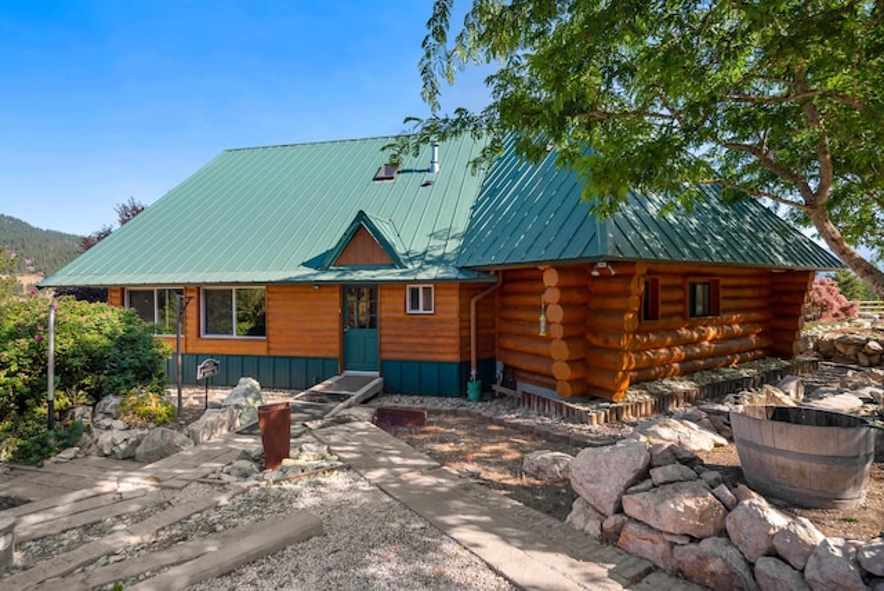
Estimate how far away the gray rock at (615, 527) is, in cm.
443.0
